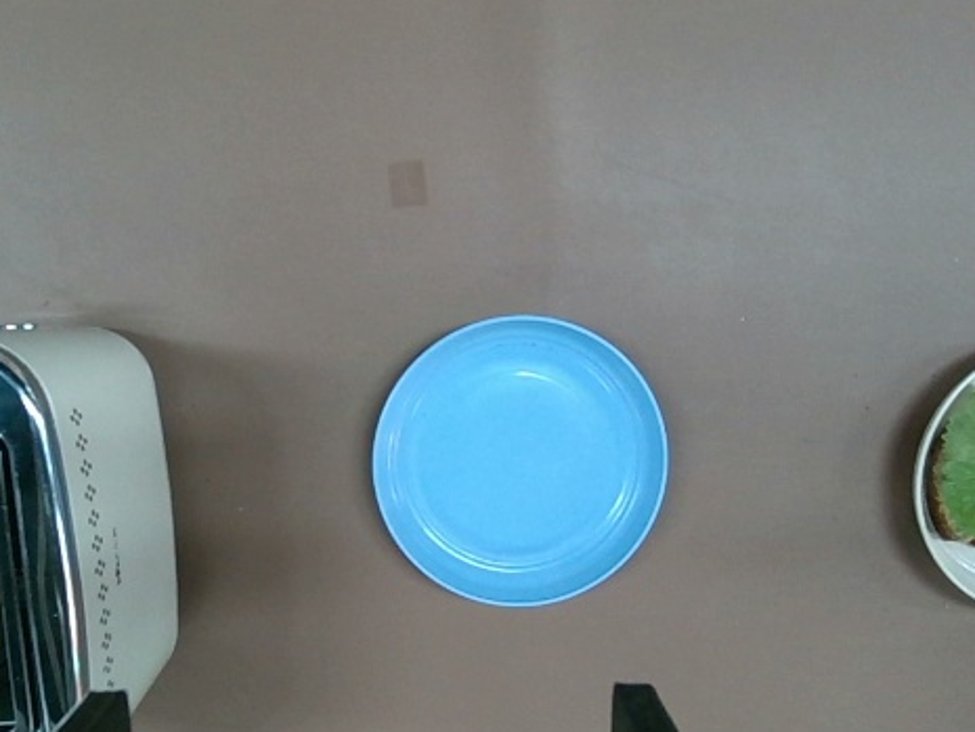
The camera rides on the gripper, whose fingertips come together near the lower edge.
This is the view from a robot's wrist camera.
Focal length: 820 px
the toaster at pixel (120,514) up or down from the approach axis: down
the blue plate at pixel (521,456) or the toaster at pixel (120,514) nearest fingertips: the toaster
